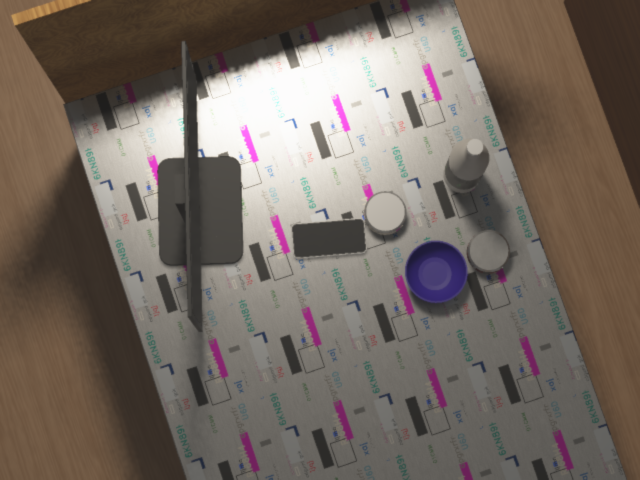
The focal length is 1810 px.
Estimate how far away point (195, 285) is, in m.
3.349
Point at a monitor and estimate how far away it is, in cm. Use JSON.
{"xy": [203, 203], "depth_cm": 365.2}
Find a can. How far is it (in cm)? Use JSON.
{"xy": [488, 251], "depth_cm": 361.5}
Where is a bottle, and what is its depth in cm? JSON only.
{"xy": [466, 165], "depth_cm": 345.0}
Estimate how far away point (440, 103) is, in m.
3.692
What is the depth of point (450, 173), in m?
3.548
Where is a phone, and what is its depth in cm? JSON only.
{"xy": [328, 238], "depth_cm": 364.5}
